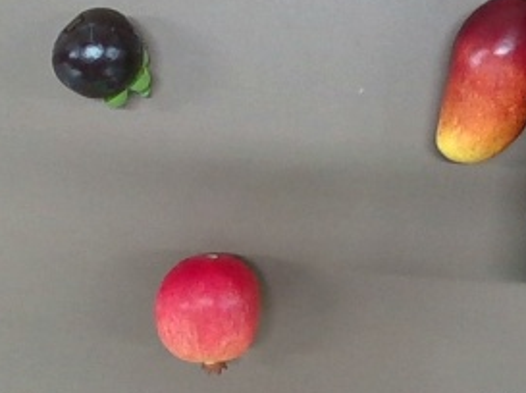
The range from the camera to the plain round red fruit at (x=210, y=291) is 52 centimetres.
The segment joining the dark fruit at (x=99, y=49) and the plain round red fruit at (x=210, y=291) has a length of 18 centimetres.
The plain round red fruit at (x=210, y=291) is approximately 7 centimetres in width.
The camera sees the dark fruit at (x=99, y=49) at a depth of 50 centimetres.
